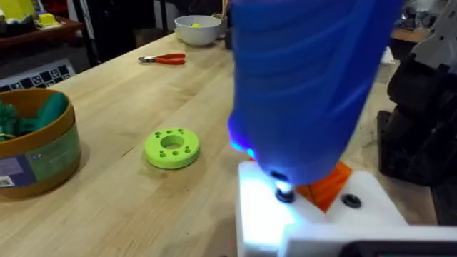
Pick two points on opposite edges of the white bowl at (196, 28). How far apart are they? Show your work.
Actual size ≈ 14.5 cm
Edges: (175, 30), (220, 30)
Apparent size = 220 − 175 = 45 px
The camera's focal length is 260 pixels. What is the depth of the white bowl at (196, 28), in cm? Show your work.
Distance = focal length × actual size ÷ apparent size = 260 × 14.5 ÷ 45 = 83.8 cm
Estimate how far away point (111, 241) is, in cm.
30.2
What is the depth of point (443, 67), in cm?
33.1
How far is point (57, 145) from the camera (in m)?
0.333
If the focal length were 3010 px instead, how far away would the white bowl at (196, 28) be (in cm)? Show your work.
Distance = focal length × actual size ÷ apparent size = 3010 × 14.5 ÷ 45 = 969.9 cm
